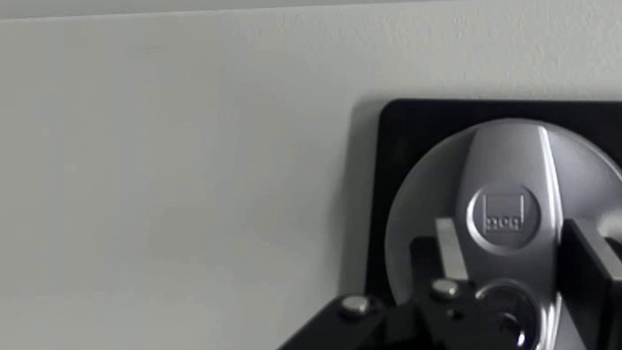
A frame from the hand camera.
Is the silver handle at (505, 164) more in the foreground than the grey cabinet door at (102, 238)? Yes
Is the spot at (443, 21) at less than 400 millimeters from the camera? Yes
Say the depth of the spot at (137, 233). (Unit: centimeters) Roughly 28.5 centimeters
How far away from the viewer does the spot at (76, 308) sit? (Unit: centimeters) Roughly 29.1 centimeters
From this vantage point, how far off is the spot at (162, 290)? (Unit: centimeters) Roughly 27.3 centimeters
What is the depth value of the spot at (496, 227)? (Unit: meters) Roughly 0.165 meters
